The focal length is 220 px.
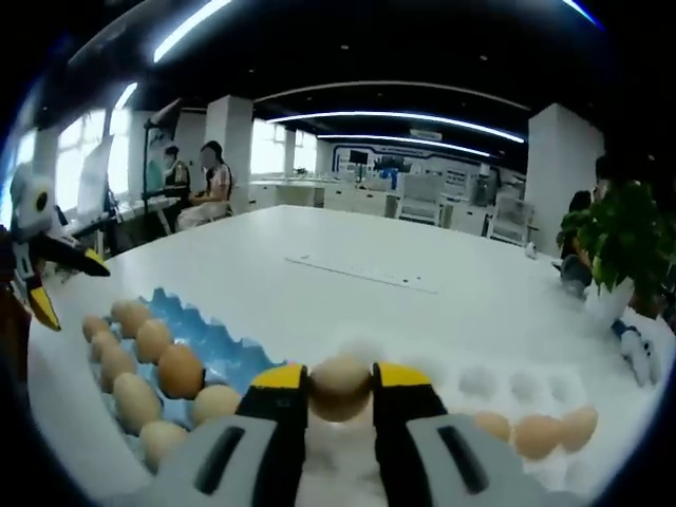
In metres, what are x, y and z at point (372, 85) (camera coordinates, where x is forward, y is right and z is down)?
(2.939, 0.546, -3.068)

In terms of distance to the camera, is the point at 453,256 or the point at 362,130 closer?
the point at 453,256

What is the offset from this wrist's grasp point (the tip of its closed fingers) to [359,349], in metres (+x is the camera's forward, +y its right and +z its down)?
(0.059, 0.005, 0.023)

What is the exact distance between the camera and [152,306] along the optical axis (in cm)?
21.7

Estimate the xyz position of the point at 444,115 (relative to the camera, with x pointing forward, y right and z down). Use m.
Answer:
(3.525, 2.147, -3.033)

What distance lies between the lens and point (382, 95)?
337.1cm

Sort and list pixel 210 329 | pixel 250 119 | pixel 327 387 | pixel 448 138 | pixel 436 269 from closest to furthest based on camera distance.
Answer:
pixel 327 387
pixel 210 329
pixel 436 269
pixel 250 119
pixel 448 138

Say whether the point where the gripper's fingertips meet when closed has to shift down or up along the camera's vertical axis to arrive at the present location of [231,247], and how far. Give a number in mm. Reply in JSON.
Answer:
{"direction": "up", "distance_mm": 88}

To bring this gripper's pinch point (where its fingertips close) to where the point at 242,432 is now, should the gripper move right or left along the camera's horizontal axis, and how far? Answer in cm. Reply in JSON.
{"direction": "left", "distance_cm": 4.1}

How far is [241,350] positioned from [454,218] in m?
2.53

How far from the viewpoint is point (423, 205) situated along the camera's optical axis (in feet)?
7.51

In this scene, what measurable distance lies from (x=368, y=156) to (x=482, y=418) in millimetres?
6066

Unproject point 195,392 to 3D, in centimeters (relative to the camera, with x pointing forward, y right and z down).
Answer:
(11.3, -10.4, 9.4)

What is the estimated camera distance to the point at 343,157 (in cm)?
581.7

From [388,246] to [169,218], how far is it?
7.203ft

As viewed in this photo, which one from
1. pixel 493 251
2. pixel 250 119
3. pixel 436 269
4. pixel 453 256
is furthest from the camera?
pixel 250 119

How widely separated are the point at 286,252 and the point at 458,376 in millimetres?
408

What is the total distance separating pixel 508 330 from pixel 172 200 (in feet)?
8.05

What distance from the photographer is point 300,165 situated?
19.219ft

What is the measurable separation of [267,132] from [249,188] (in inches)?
112.89

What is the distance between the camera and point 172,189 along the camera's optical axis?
1.63 metres

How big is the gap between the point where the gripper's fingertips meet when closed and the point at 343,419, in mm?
44

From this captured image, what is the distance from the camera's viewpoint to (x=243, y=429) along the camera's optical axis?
48mm

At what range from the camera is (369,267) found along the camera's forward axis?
433 mm

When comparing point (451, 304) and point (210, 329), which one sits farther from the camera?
point (451, 304)

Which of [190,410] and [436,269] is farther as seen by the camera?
[436,269]

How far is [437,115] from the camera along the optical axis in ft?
11.71
